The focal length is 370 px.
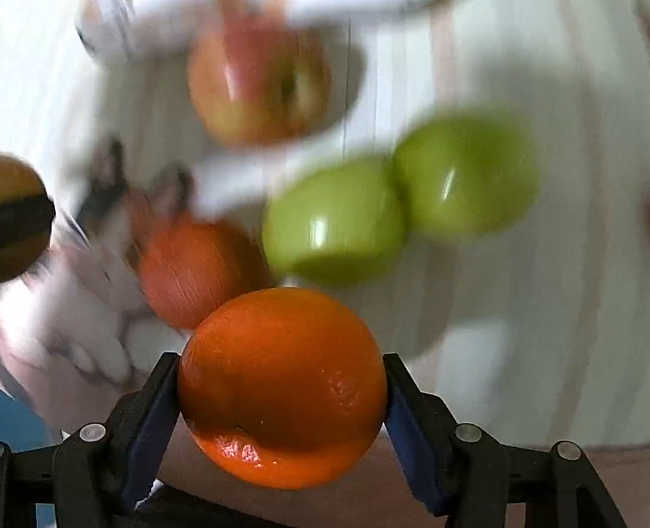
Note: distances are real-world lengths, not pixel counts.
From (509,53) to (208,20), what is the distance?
168 mm

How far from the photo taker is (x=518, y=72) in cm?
14.7

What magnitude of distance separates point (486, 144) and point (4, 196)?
0.184 m

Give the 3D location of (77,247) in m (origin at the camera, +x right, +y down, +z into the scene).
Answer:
(-0.165, -0.011, 0.207)

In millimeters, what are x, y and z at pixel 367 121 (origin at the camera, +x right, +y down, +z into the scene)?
(21, -67, 164)

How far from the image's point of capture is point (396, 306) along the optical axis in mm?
162

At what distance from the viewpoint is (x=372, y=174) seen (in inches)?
4.78

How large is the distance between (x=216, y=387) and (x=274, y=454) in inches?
0.90

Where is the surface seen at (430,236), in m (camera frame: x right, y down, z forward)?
(0.047, -0.012, 0.159)

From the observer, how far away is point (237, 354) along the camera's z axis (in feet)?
0.286

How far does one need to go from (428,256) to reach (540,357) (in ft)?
0.241

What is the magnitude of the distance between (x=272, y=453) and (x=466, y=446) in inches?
1.85

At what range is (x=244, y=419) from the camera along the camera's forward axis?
8.3 cm

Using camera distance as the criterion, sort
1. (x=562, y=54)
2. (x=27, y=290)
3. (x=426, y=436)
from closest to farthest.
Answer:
(x=426, y=436) → (x=562, y=54) → (x=27, y=290)

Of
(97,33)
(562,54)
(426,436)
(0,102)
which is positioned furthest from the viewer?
(0,102)

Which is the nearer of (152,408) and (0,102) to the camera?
(152,408)

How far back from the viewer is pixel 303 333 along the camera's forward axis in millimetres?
90

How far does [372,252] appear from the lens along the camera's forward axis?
127 mm

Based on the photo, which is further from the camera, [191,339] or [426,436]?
[191,339]

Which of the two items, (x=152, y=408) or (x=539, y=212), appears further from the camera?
(x=539, y=212)

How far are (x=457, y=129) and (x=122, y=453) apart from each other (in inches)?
5.12

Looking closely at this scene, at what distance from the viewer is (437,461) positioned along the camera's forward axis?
6.6cm

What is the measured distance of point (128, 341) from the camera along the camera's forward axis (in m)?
0.196
